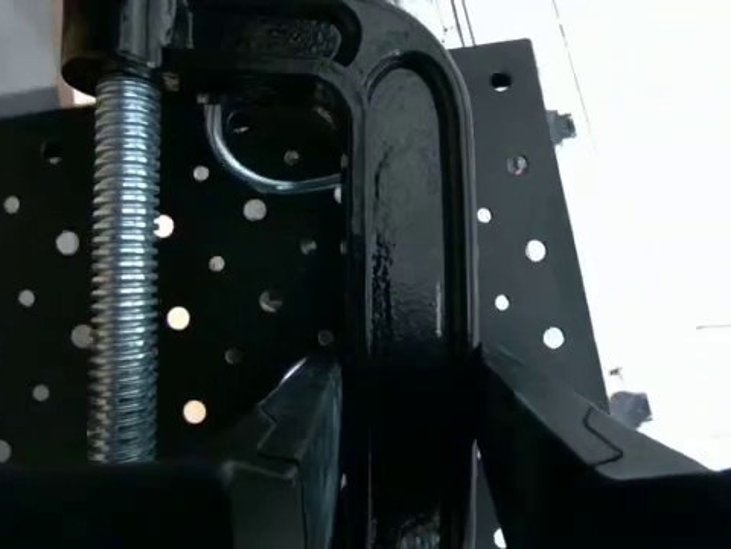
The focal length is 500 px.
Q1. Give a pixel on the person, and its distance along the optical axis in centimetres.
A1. Not in the image

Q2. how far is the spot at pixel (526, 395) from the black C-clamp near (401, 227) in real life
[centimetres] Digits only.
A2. 3.9

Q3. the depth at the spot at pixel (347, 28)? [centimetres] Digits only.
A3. 10.2

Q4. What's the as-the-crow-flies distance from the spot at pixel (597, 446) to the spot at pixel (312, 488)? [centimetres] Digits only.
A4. 4.0

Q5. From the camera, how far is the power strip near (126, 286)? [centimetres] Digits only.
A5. No power strip in view

